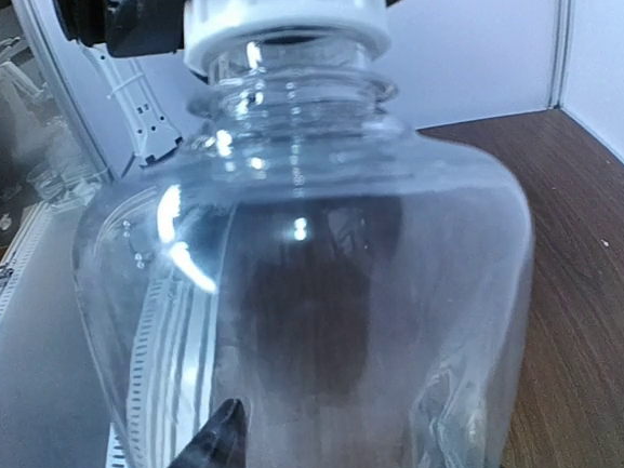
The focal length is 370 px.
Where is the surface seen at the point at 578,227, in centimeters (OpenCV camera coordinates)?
(36.6, -0.6, 41.4)

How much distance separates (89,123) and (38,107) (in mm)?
628

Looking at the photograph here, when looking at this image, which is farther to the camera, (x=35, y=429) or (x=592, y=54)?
(x=592, y=54)

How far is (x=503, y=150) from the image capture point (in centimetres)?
56.1

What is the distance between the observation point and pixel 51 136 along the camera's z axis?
40.27 inches

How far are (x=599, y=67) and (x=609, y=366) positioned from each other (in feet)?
1.838

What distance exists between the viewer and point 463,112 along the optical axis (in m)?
0.688

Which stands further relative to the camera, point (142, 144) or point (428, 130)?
point (428, 130)

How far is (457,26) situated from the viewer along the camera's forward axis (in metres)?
0.565

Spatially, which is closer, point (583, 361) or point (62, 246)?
point (583, 361)

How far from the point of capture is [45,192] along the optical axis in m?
0.720

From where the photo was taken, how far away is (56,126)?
3.313ft

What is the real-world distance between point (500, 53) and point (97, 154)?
84.3cm

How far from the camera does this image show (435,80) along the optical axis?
2.084ft

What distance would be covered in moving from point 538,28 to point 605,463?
0.751m

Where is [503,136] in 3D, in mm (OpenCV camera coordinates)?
(350, -177, 593)

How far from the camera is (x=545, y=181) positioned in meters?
0.490
